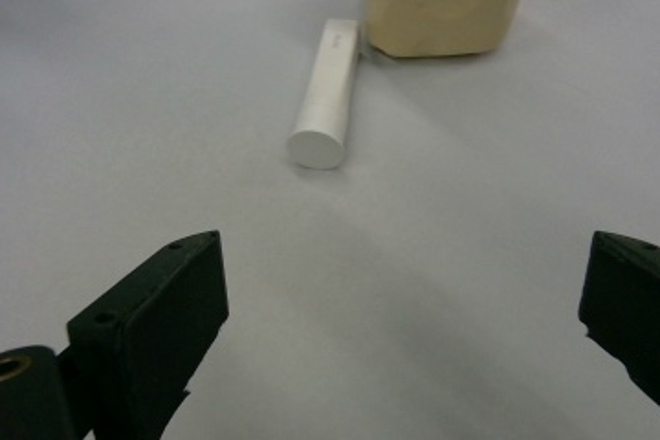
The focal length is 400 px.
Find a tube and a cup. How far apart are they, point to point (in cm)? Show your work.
Tube: at (327, 98), depth ≈ 18.6 cm
Cup: at (442, 26), depth ≈ 20.5 cm
Gap across the image ≈ 7.2 cm
Depth gap = 20.5 − 18.6 = 1.9 cm
Total distance = √(gap across the image² + depth gap²) = √(7.2² + 1.9²) = 7.4 cm
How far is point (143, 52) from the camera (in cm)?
23.7
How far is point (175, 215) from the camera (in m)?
0.18
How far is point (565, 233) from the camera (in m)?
0.17
